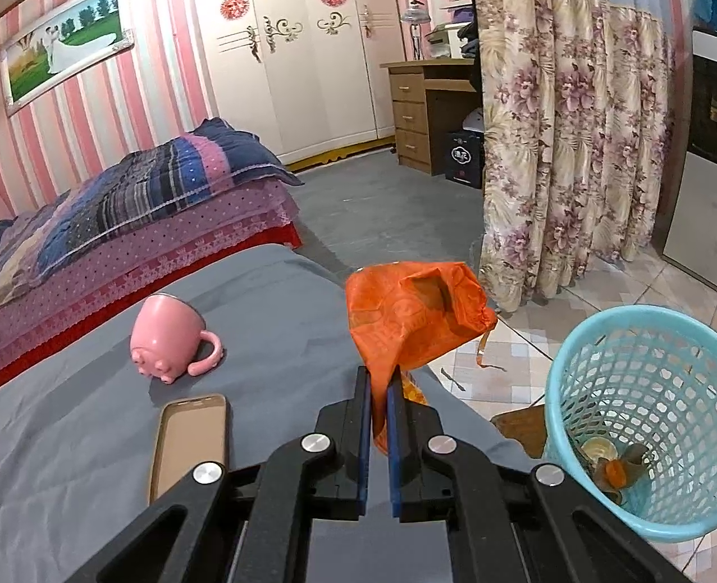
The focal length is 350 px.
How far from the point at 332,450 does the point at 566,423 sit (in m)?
0.410

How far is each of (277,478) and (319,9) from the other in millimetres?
2848

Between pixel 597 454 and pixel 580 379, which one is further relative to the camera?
pixel 597 454

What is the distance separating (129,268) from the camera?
1032 mm

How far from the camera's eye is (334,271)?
1.353 meters

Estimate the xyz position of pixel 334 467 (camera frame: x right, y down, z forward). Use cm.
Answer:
(-0.6, 4.2, 7.5)

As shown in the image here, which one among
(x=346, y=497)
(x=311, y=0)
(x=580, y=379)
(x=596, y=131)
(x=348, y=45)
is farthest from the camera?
(x=348, y=45)

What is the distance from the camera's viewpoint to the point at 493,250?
0.883 meters

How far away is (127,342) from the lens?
36.5cm

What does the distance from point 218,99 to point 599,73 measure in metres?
2.260

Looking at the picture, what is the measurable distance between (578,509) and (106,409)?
42.2cm

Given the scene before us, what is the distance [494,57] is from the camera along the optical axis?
1.927 feet

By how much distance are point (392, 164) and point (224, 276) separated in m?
2.102

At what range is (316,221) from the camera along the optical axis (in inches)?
69.80

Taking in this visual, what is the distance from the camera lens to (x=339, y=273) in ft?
4.396

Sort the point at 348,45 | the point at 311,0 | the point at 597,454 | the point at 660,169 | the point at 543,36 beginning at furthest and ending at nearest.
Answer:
the point at 348,45 → the point at 311,0 → the point at 660,169 → the point at 543,36 → the point at 597,454

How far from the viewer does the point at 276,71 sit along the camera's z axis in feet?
6.821

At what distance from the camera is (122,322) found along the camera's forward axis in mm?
415

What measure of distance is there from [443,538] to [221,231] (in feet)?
3.821

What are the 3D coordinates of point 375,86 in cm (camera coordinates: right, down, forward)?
(11.6, -165.4, 245.1)

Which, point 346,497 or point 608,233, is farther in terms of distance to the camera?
point 608,233

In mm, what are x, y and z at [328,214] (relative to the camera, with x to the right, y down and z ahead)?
(-163, -409, 1808)

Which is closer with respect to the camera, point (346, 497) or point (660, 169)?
point (346, 497)
